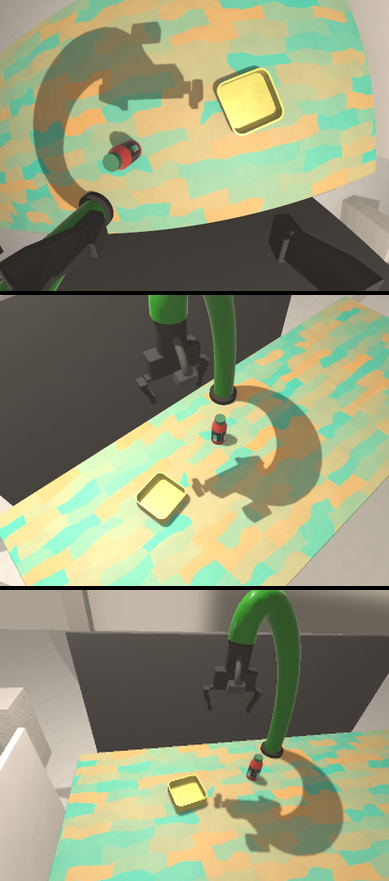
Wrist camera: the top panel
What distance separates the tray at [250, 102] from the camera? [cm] 36.1 cm.
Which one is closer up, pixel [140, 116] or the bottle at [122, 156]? The bottle at [122, 156].
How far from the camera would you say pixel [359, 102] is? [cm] 35.1 cm.
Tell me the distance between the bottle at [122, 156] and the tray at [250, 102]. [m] 0.256 m.
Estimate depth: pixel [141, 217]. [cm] 41.5 cm.
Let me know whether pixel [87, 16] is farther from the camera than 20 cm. Yes.
